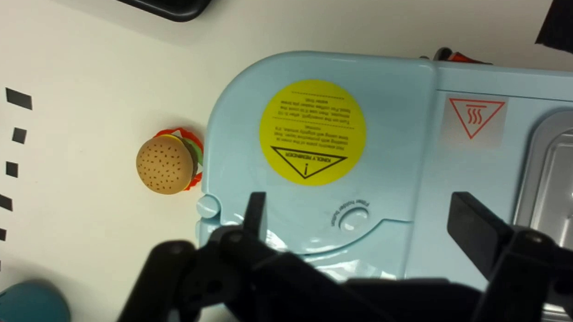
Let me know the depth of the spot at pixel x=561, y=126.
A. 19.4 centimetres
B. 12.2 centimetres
A
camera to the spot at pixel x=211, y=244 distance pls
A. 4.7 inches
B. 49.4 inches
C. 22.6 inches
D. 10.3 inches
A
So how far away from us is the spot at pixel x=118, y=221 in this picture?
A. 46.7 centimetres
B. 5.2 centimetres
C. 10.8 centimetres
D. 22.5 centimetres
A
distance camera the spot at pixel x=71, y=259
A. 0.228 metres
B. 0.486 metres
B
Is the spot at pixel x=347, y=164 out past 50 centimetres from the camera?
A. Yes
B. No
B
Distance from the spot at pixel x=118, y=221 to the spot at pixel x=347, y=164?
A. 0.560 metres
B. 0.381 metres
B
